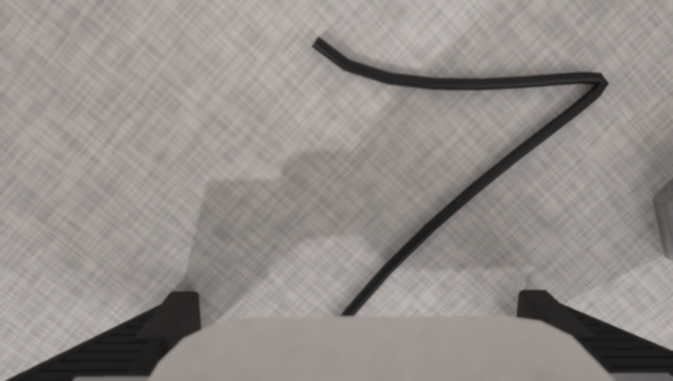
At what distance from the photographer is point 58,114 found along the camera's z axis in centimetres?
13.6

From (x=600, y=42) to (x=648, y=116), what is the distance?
29 mm

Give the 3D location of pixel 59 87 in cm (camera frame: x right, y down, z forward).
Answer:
(-8.1, -3.0, 13.4)

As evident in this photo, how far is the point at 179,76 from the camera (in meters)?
0.14

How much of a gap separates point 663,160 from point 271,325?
140mm

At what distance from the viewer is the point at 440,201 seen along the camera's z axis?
0.487ft

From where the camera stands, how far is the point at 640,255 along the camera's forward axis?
0.515 ft

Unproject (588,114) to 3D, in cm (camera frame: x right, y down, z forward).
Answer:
(8.0, -2.4, 14.5)

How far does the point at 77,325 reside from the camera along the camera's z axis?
151mm

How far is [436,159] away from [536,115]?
34mm

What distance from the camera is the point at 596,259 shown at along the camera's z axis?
0.513ft

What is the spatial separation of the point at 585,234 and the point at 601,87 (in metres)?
0.05

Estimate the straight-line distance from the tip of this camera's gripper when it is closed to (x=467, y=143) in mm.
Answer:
66

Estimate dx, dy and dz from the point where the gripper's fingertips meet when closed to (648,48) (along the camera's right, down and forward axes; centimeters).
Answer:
(8.9, -8.5, -1.2)

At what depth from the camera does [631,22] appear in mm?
139

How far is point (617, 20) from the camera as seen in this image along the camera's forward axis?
0.14 meters

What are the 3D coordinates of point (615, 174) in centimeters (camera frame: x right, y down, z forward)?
(9.2, -0.5, 15.0)

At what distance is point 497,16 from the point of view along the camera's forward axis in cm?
13.6

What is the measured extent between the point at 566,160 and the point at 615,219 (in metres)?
0.03

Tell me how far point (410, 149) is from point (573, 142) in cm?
5.3
